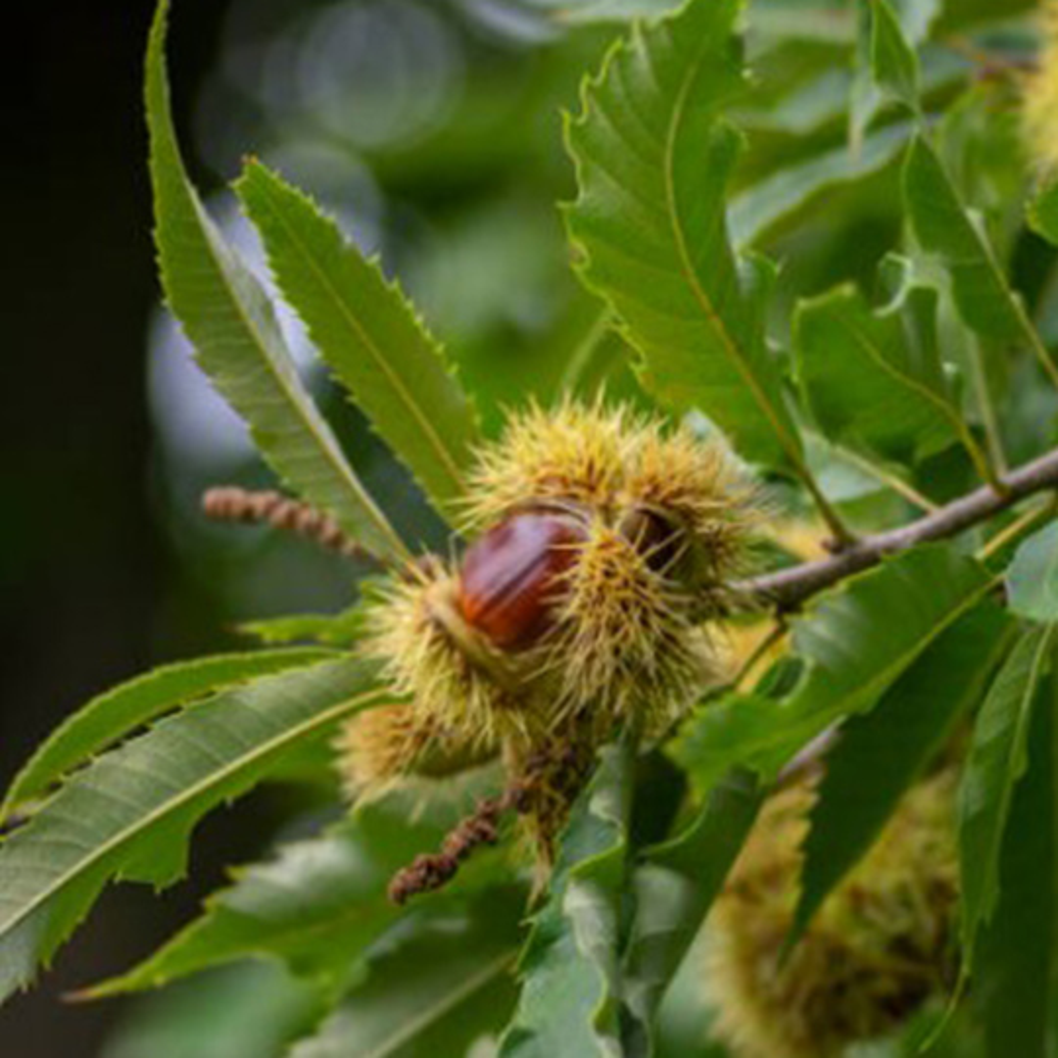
The thin twig @ (283, 518) lies at roughly 566 millimetres from the camera.
Depth-wise, of the brown chestnut nut @ (516, 575) and the sunlit leaf @ (312, 896), the nearer is the brown chestnut nut.
Of the point at (817, 87) and the long narrow leaf @ (365, 336), the shallower in depth is the long narrow leaf @ (365, 336).
From the look of it, the point at (557, 761) is 509 millimetres from the camera.
The distance between the lens and the point at (696, 212) is 499 millimetres.
Along the camera's viewing axis, the point at (259, 745) is 516 millimetres out.
